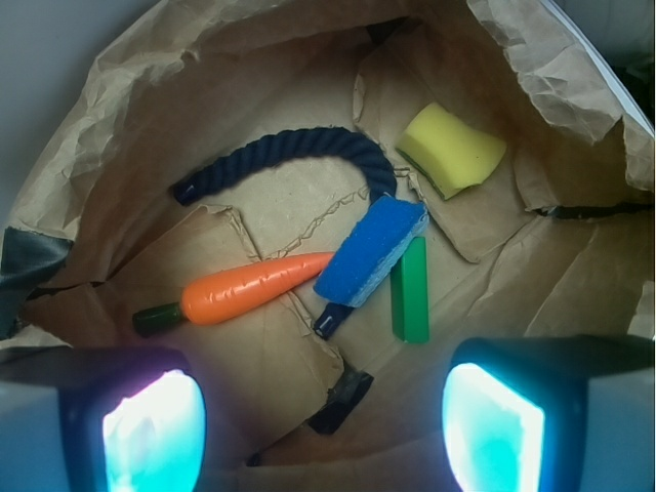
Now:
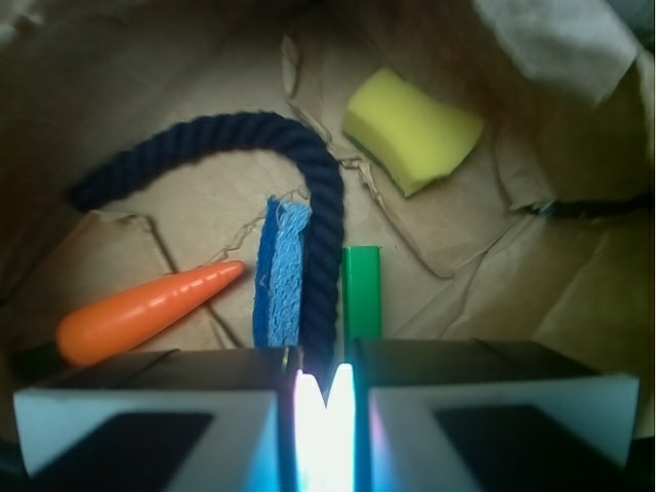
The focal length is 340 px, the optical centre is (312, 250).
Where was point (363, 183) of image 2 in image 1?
[411, 188]
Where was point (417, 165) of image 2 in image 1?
[458, 176]
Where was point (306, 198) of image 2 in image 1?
[365, 198]
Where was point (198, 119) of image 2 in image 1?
[283, 132]
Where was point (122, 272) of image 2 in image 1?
[215, 254]
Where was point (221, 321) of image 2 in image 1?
[296, 295]
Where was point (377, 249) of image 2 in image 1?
[424, 241]
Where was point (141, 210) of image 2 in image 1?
[232, 205]
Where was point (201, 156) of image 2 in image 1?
[281, 162]
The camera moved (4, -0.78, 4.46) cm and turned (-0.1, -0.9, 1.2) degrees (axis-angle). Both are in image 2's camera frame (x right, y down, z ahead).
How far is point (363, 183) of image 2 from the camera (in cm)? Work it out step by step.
Same point in image 1: (411, 188)
Lens distortion: small
Corrected for the turn = (411, 188) rotated by (0.1, 0.9, -1.2) degrees = (416, 185)
Disparity in x = 416 - 363 = 53 px
Pixels from centre = 416 - 312 = 104 px
Depth = (focal length * move right - pixels from centre * move ahead) / disparity = (340 * 4 - 104 * 4.46) / 53 = (1360 - 463.84) / 53 = 896.16 / 53 = 16.9 cm
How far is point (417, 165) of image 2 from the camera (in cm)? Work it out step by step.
Same point in image 1: (458, 176)
Lens distortion: small
Corrected for the turn = (458, 176) rotated by (0.1, 0.9, -1.2) degrees = (463, 172)
Disparity in x = 463 - 417 = 46 px
Pixels from centre = 463 - 312 = 151 px
Depth = (focal length * move right - pixels from centre * move ahead) / disparity = (340 * 4 - 151 * 4.46) / 46 = (1360 - 673.46) / 46 = 686.54 / 46 = 14.9 cm
